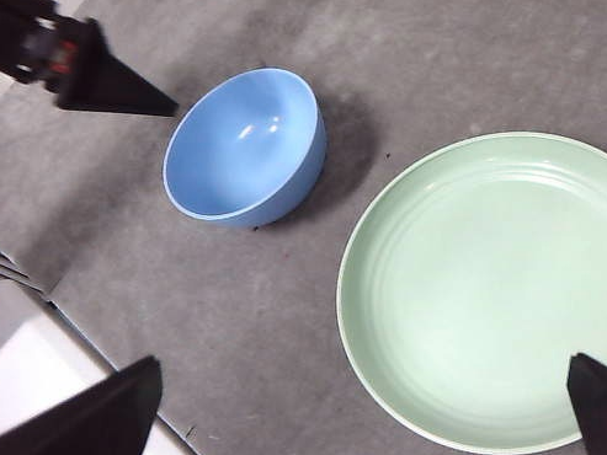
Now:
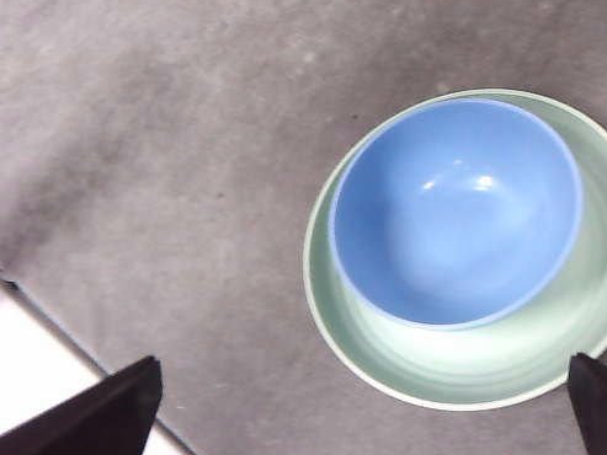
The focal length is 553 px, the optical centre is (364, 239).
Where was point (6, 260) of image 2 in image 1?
[49, 285]
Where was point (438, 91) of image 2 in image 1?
[471, 132]
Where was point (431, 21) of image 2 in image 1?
[465, 64]
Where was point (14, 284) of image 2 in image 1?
[54, 306]
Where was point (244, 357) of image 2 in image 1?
[275, 390]
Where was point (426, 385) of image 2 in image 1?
[457, 426]
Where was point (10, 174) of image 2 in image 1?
[56, 202]
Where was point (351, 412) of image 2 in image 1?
[381, 450]
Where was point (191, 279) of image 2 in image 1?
[226, 311]
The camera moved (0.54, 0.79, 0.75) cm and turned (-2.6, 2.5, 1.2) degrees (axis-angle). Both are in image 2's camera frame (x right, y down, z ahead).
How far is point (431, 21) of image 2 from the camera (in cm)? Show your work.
In image 1: (465, 64)
Lens distortion: small
With the camera's turn undone = (465, 64) rotated by (2.6, -2.5, -1.2) degrees = (438, 35)
Shift in y = 35 - 21 = 14 px
Pixels from centre = 35 - 239 = -204 px
Depth = (focal length · move down - pixels from centre · move ahead) / shift = (553 · 0.79 - (-204) · 0.75) / 14 = (436.87 - (-153)) / 14 = 589.87 / 14 = 42.1 cm
